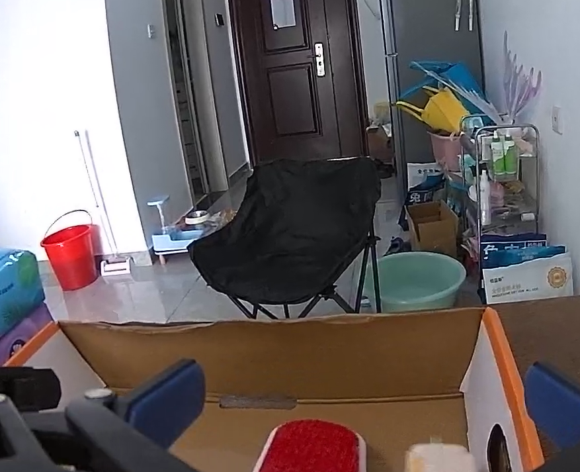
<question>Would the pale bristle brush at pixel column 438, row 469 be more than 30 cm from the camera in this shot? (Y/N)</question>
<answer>N</answer>
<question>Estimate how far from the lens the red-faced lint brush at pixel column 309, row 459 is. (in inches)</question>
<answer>roughly 8.8 in</answer>
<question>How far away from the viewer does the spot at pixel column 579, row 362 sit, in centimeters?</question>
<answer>roughly 31.0 cm</answer>
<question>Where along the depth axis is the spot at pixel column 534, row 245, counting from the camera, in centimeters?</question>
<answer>roughly 163.9 cm</answer>
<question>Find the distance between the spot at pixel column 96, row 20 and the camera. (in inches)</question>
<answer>roughly 91.6 in</answer>
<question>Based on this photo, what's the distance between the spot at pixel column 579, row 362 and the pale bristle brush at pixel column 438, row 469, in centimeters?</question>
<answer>roughly 17.9 cm</answer>
